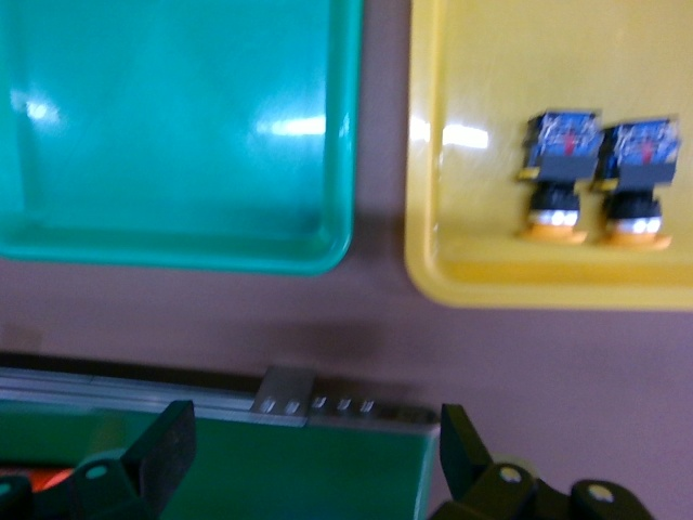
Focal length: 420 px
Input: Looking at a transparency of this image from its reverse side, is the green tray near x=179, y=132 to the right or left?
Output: Right
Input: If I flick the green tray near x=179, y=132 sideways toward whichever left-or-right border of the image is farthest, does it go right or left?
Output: Right
